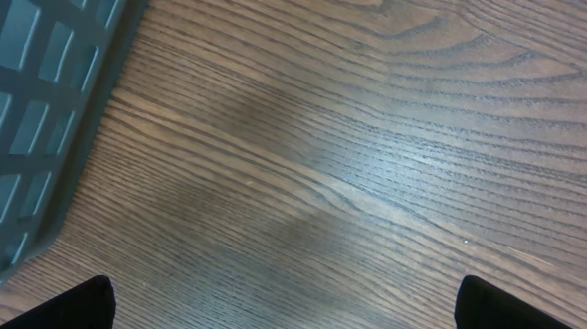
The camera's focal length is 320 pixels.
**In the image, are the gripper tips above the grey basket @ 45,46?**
No.

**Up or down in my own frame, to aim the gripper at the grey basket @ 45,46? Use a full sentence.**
In gripper coordinates, the vertical direction toward the grey basket @ 45,46 is up.

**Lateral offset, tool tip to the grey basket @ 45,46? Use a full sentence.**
Laterally, the grey basket @ 45,46 lies away from the gripper tips by 10.0 centimeters to the left.

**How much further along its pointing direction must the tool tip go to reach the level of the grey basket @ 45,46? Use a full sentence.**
Counting only the direction the gripper points, the grey basket @ 45,46 is ahead of the jaw tips by 7.7 centimeters.

